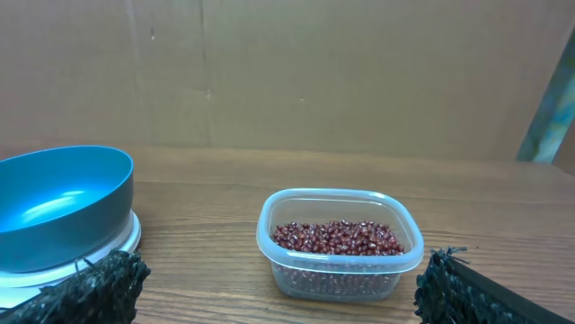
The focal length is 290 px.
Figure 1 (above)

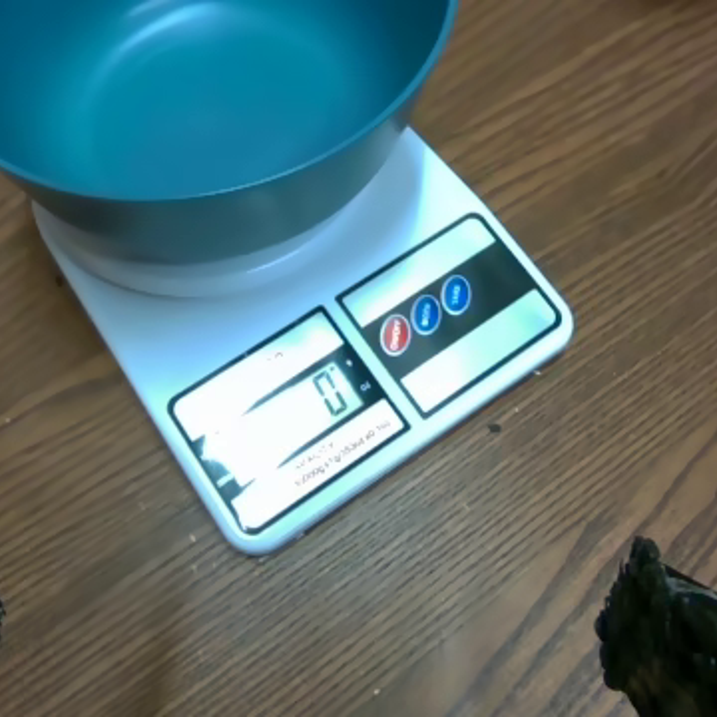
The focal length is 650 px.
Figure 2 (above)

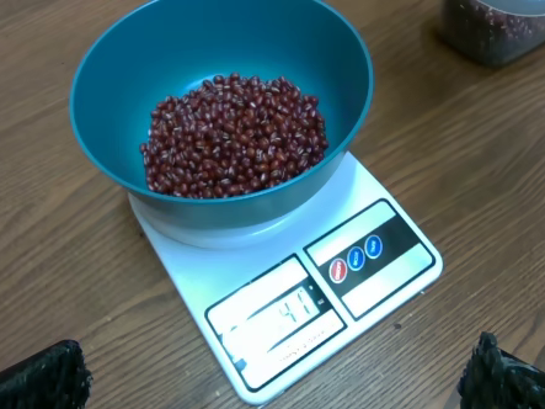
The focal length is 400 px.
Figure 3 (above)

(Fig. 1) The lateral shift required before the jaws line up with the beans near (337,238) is 55mm right.
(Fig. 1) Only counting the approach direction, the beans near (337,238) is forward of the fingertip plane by 177mm.
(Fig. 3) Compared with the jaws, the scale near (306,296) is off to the right.
